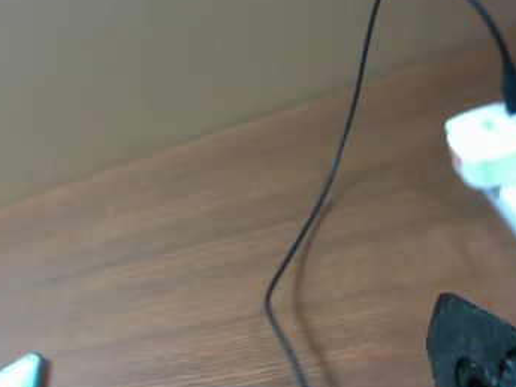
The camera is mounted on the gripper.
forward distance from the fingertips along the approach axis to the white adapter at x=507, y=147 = 0.202 meters
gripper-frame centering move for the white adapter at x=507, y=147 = 0.194 meters to the right; 0.059 meters down
